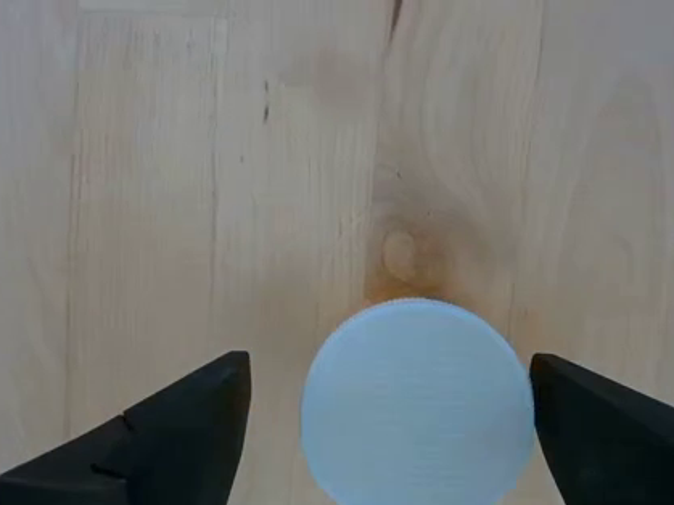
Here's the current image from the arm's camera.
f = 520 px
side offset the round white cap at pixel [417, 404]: right: 0.4 cm
